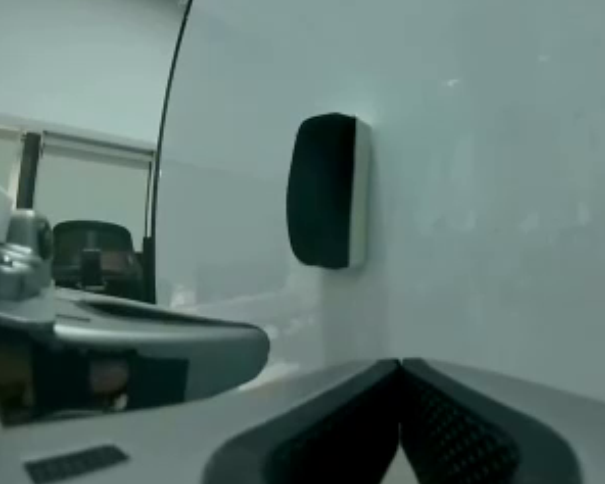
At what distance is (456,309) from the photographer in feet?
0.56

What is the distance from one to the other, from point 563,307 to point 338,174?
0.533ft

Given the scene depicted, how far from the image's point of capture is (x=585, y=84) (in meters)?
0.11

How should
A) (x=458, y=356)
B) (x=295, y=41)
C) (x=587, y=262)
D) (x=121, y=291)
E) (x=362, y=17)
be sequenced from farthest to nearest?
(x=121, y=291) > (x=295, y=41) > (x=362, y=17) > (x=458, y=356) > (x=587, y=262)

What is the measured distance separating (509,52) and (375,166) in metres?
0.12

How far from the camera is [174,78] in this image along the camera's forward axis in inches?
22.03

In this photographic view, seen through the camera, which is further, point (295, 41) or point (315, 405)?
point (295, 41)

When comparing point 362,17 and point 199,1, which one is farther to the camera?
point 199,1

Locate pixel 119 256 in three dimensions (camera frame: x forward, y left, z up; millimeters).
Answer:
(1094, 652, -59)

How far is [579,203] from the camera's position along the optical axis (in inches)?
4.61

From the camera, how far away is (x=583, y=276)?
4.59 inches

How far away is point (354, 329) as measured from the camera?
9.05 inches

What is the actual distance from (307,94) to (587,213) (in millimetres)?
249

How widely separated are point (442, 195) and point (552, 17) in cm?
13.8

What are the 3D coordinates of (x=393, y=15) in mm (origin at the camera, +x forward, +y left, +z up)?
(204, -64, 185)

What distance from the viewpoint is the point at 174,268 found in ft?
1.60

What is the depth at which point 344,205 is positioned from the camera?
0.21 metres

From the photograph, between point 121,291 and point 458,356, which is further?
point 121,291

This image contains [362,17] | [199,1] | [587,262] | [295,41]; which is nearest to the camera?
[587,262]

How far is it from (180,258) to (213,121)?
201 millimetres

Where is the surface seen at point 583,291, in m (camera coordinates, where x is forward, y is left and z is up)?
(0.117, -0.141, -0.030)

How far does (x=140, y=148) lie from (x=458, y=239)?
219.2cm

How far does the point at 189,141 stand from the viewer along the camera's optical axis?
0.47 meters
